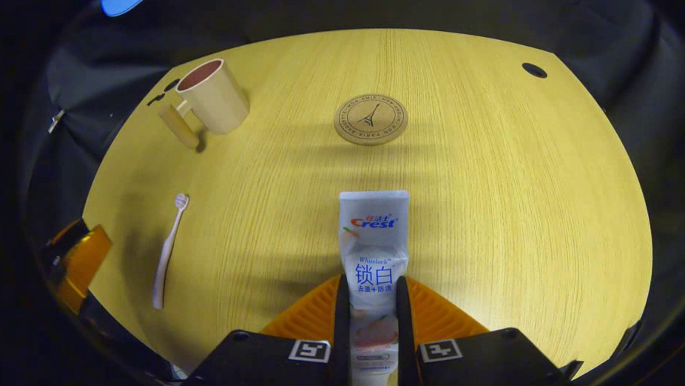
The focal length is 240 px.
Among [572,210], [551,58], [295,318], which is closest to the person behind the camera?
[295,318]

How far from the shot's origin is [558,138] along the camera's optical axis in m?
0.223

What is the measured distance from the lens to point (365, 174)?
249 mm

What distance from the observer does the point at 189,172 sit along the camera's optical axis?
29.5cm

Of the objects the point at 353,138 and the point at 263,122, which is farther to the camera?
the point at 263,122

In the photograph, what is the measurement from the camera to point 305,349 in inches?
2.68

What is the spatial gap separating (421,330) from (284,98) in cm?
35.8

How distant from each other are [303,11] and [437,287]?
1.900 ft

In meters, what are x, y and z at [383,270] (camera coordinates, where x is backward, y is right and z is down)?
(-0.130, 0.023, 0.051)

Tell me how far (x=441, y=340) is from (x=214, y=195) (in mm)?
285

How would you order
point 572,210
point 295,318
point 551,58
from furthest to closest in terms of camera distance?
1. point 551,58
2. point 572,210
3. point 295,318

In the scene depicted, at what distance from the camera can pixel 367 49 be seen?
14.49 inches

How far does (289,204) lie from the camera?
247 mm

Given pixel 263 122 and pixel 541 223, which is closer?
pixel 541 223

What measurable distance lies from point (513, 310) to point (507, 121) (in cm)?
26.5

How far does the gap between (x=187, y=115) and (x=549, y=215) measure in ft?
1.929

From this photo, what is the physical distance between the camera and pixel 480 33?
1.121ft

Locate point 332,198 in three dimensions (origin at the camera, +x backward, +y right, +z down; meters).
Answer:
(-0.242, -0.010, 0.006)

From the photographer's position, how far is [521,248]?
18.2 centimetres

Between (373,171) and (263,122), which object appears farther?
(263,122)

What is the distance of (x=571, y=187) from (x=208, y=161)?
0.486m

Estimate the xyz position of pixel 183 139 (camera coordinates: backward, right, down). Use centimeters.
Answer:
(-25.3, -21.2, -7.3)

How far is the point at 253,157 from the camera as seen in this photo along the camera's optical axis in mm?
284
